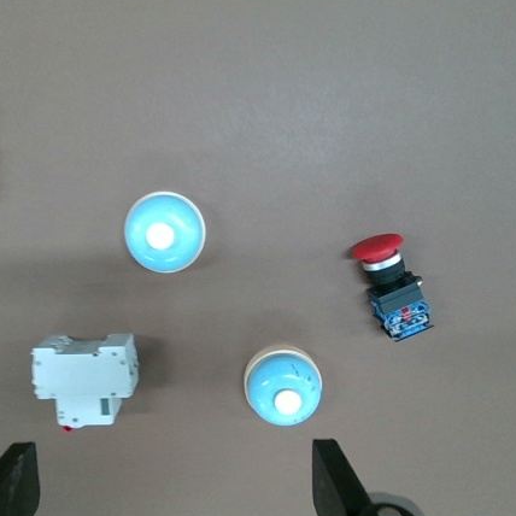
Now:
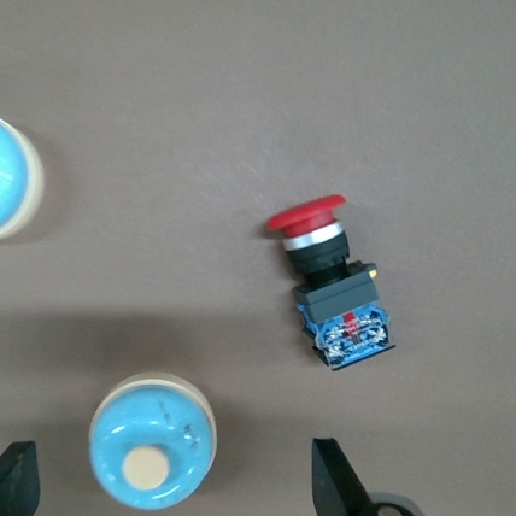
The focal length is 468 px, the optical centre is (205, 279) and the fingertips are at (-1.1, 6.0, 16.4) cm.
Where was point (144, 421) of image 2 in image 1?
[283, 376]
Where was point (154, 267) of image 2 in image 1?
[278, 280]
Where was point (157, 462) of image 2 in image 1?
[294, 398]
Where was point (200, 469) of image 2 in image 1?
[315, 401]
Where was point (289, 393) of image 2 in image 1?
[365, 354]
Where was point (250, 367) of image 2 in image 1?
[340, 338]
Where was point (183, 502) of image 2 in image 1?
[307, 420]
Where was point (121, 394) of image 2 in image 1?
[264, 360]
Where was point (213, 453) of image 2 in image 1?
[321, 391]
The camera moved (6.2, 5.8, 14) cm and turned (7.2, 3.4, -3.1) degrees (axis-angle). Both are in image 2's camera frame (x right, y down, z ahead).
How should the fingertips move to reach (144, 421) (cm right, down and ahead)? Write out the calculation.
In image 1: (283, 376)
Lens distortion: small
Corrected for the turn = (283, 376) rotated by (-7.2, -3.4, 3.1) degrees = (250, 442)
Shift in x = 250 - 144 = 106 px
Pixels from centre = 250 - 205 = 45 px
Depth = (focal length * move right - pixels from centre * move ahead) / shift = (468 * 6.2 - 45 * 14) / 106 = (2901.6 - 630) / 106 = 2271.6 / 106 = 21.4 cm
Right of the camera = (x - centre x) * depth / focal length = (144 - 205) * 21.4 / 468 = -2.8 cm
Down from the camera = (y - centre y) * depth / focal length = (421 - 279) * 21.4 / 468 = 6.5 cm
Offset = (right, down, depth) - fingertips = (-2.8, 6.5, 21.4) - (-1.1, 6.0, 16.4) = (-1.7, 0.5, 5.0) cm
Between the fingers? no
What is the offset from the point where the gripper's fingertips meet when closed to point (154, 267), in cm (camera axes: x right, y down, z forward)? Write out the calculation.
In image 1: (278, 280)
Lens distortion: small
Corrected for the turn = (278, 280) rotated by (-7.2, -3.4, 3.1) degrees = (249, 342)
Shift in x = 249 - 154 = 95 px
Pixels from centre = 249 - 205 = 44 px
Depth = (focal length * move right - pixels from centre * move ahead) / shift = (468 * 6.2 - 44 * 14) / 95 = (2901.6 - 616) / 95 = 2285.6 / 95 = 24.1 cm
Right of the camera = (x - centre x) * depth / focal length = (154 - 205) * 24.1 / 468 = -2.6 cm
Down from the camera = (y - centre y) * depth / focal length = (267 - 279) * 24.1 / 468 = -0.6 cm
Offset = (right, down, depth) - fingertips = (-2.6, -0.6, 24.1) - (-1.1, 6.0, 16.4) = (-1.5, -6.6, 7.7) cm
Between the fingers? no
